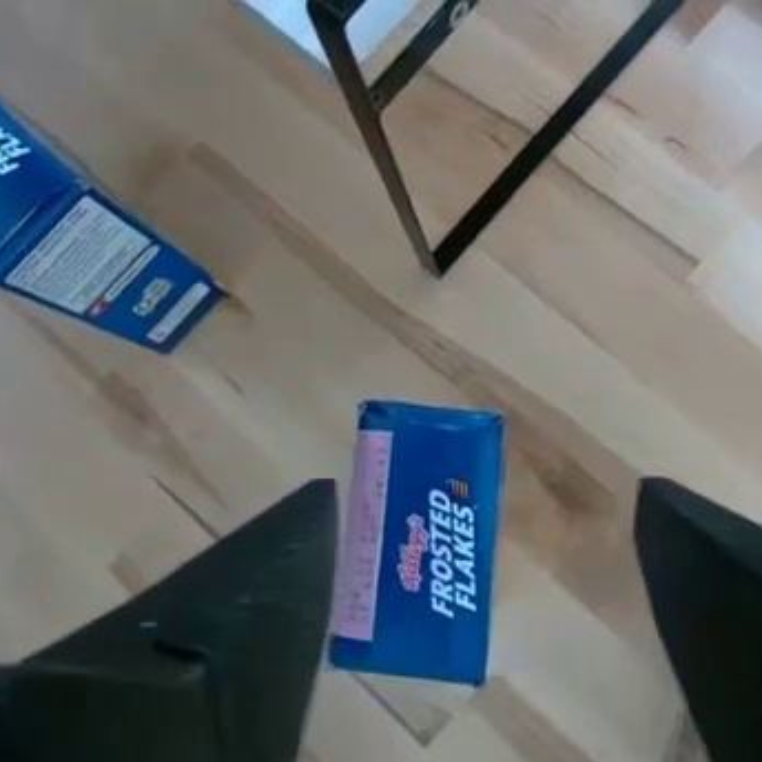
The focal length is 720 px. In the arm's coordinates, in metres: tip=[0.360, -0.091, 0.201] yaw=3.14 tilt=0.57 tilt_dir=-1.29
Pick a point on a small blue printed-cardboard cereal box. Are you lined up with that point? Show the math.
Small blue printed-cardboard cereal box: at (424, 539)
Going straight down, the gripper lands at: (545, 520)
Offset right in the image ≈ -0.027 m
Offset up in the image ≈ -0.005 m
Image right, in the arm's axes = (cos(yaw), sin(yaw)) = (cos(3.14), sin(3.14)) = (-1.000, 0.002)
Image up, in the arm's axes = (-sin(yaw), cos(yaw)) = (-0.002, -1.000)
Move = offset right * image right + offset up * image up = -0.027 * (-1.000, 0.002) + (-0.005) * (-0.002, -1.000) = (0.027, 0.005) m
New position = tip + move = (0.360, -0.091) + (0.027, 0.005) = (0.387, -0.086) m
Distance to move = sqrt(0.027^2 + 0.005^2) = 0.027 m
Lined up (within 0.02 m)? 0.027 >= 0.02, so no
